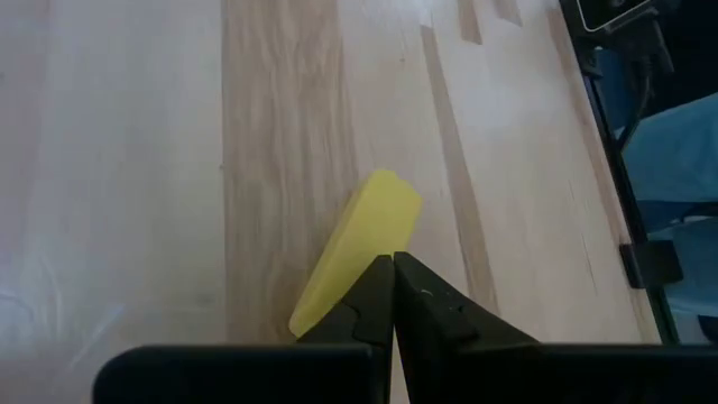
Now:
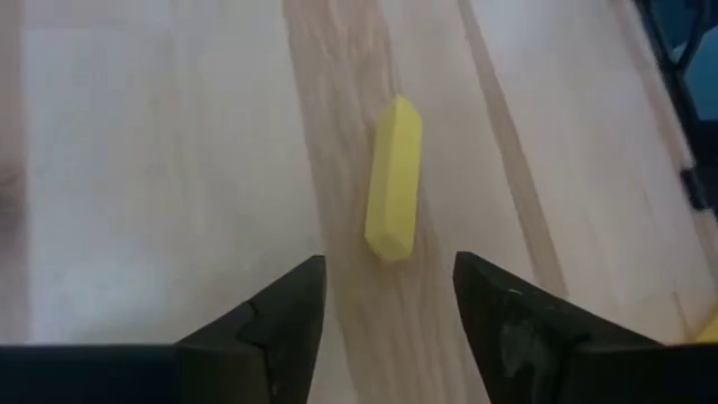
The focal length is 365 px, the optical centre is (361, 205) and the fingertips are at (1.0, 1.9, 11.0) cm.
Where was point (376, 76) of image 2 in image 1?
[323, 96]
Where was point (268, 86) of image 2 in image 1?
[185, 83]
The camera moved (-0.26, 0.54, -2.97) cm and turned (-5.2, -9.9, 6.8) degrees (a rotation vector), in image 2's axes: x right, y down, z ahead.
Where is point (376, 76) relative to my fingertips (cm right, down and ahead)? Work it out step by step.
Same point in image 1: (323, 96)
Lens distortion: small
Without the rotation = (323, 96) rotated by (5.2, 9.9, -6.8) degrees = (371, 61)
Disparity in y = 61 - 76 = -15 px
Pixels from centre = 61 - 205 = -144 px
Depth = (focal length · move down - pixels from centre · move ahead) / disparity = (365 · 0.54 - (-144) · (-2.97)) / (-15) = (197.1 - 427.68) / (-15) = -230.58 / (-15) = 15.4 cm
Right of the camera = (x - centre x) · depth / focal length = (376 - 361) · 15.4 / 365 = 0.6 cm
Down from the camera = (y - centre y) · depth / focal length = (76 - 205) · 15.4 / 365 = -5.4 cm
From the fingertips = (right, down, depth) - fingertips = (0.6, -5.4, 15.4) - (1.0, 1.9, 11.0) = (-0.4, -7.3, 4.4) cm
Would the fingertips close on that exact spot? no
